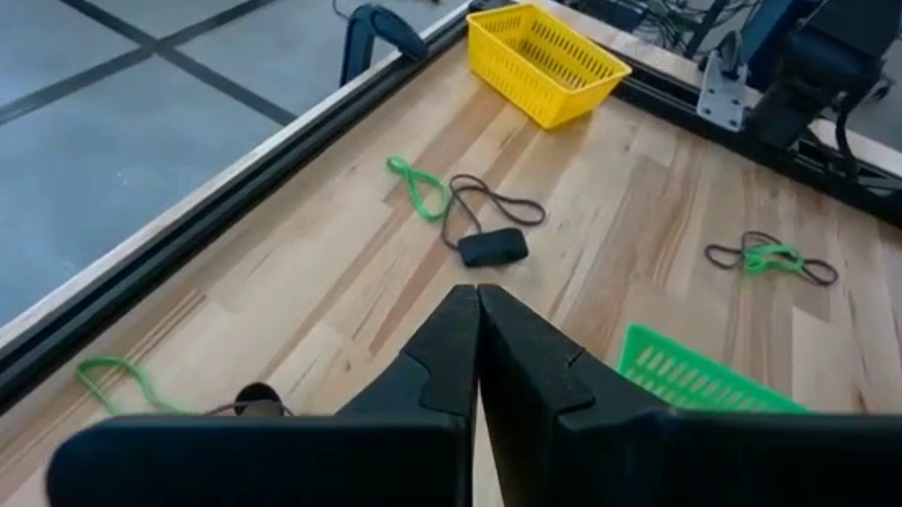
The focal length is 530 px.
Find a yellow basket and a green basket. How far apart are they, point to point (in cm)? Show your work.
Yellow basket: pixel (517, 28), depth ≈ 61.3 cm
Green basket: pixel (673, 371), depth ≈ 32.4 cm
Gap across the image ≈ 32.0 cm
Depth gap = 61.3 - 32.4 = 28.9 cm
Distance = √(gap across the image² + depth gap²) = √(32.0² + 28.9²) = 43.1 cm
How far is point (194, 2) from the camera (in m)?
2.243
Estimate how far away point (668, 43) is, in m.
2.531
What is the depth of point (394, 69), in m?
0.535
